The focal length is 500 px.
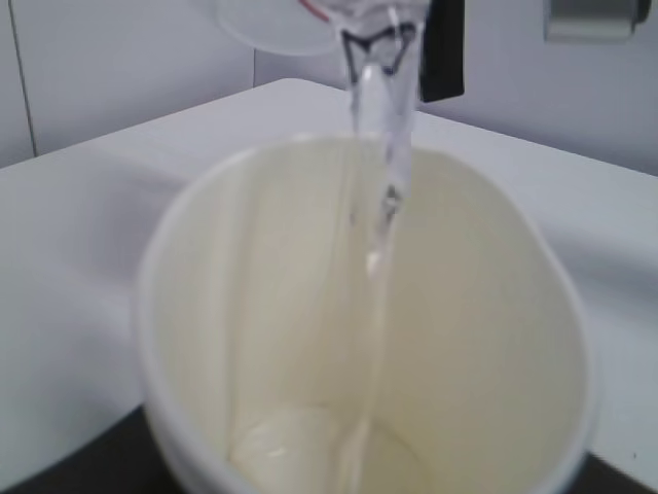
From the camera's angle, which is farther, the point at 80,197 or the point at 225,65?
the point at 225,65

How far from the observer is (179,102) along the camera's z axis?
0.530 meters

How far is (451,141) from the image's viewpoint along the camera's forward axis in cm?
55.2

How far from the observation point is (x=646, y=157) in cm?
54.9

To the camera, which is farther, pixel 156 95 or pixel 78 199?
pixel 156 95

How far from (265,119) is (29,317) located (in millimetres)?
341

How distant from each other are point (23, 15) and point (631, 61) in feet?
1.780

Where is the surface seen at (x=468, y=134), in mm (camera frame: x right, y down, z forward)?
(160, -110, 584)

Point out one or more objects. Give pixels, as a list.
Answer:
- cream paper cup (360, 330)

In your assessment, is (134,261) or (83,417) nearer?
(83,417)

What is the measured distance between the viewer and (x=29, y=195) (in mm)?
337

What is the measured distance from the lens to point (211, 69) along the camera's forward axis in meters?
0.563

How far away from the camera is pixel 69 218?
0.319m

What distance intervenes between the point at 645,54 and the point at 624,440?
1.414 ft

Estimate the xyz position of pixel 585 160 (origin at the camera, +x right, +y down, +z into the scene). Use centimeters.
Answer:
(28.0, -7.6, 55.8)

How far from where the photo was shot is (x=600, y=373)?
26.1 centimetres

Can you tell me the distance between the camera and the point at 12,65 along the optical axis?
1.155 feet

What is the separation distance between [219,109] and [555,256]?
0.364 m
